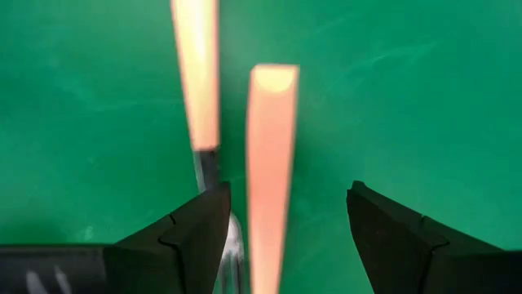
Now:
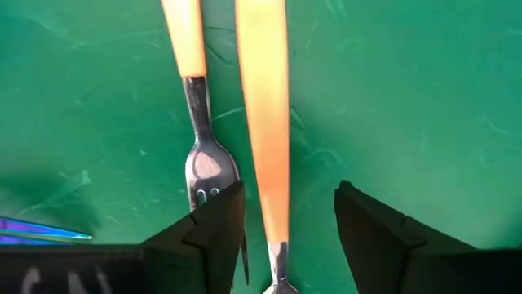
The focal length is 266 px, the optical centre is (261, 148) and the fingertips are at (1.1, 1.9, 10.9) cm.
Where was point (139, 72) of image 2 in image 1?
[155, 136]
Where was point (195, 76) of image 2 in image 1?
[206, 150]
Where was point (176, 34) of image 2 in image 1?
[193, 112]
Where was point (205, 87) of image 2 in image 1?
[215, 158]
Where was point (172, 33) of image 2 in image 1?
[189, 110]
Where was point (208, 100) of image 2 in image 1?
[218, 166]
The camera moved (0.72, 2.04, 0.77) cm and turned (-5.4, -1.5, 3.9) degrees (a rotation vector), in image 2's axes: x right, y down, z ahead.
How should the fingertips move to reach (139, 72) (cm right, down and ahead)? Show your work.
In image 1: (155, 136)
Lens distortion: small
With the camera's turn undone = (155, 136) rotated by (5.4, 1.5, -3.9) degrees = (161, 118)
Shift in y = 118 - 72 = 46 px
Pixels from centre = 118 - 148 = -30 px
Depth = (focal length × move down - pixels from centre × move ahead) / shift = (266 × 2.04 - (-30) × 0.77) / 46 = (542.64 - (-23.1)) / 46 = 565.74 / 46 = 12.3 cm
Right of the camera = (x - centre x) × depth / focal length = (139 - 261) × 12.3 / 266 = -5.6 cm
Down from the camera = (y - centre y) × depth / focal length = (72 - 148) × 12.3 / 266 = -3.5 cm
Offset = (right, down, depth) - fingertips = (-5.6, -3.5, 12.3) - (1.1, 1.9, 10.9) = (-6.7, -5.4, 1.4) cm
If I closed now, would that point be between the fingertips? no
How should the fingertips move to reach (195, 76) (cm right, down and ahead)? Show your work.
In image 1: (206, 150)
Lens distortion: small
With the camera's turn undone = (206, 150) rotated by (5.4, 1.5, -3.9) degrees = (212, 128)
Shift in y = 128 - 76 = 52 px
Pixels from centre = 128 - 148 = -20 px
Depth = (focal length × move down - pixels from centre × move ahead) / shift = (266 × 2.04 - (-20) × 0.77) / 52 = (542.64 - (-15.4)) / 52 = 558.04 / 52 = 10.7 cm
Right of the camera = (x - centre x) × depth / focal length = (195 - 261) × 10.7 / 266 = -2.7 cm
Down from the camera = (y - centre y) × depth / focal length = (76 - 148) × 10.7 / 266 = -2.9 cm
Offset = (right, down, depth) - fingertips = (-2.7, -2.9, 10.7) - (1.1, 1.9, 10.9) = (-3.8, -4.8, -0.2) cm
If I closed now, would that point be between the fingertips? no
